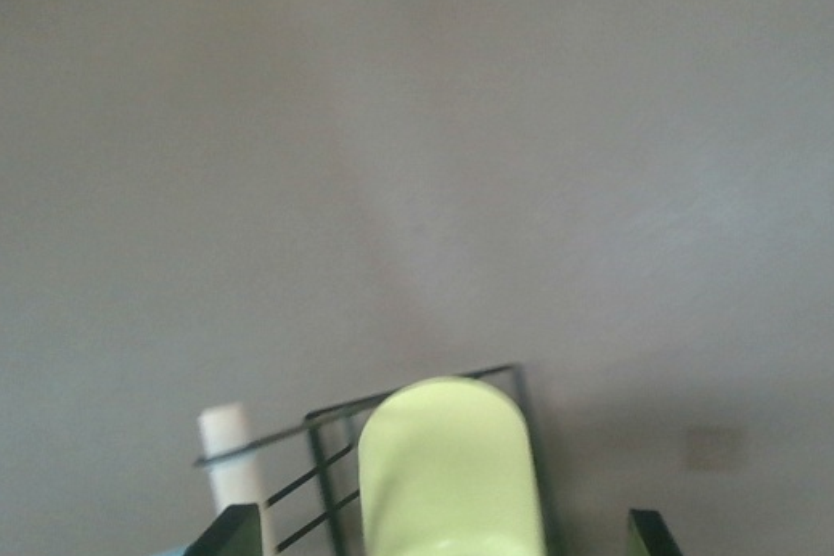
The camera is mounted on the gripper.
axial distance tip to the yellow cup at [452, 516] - 0.013 m
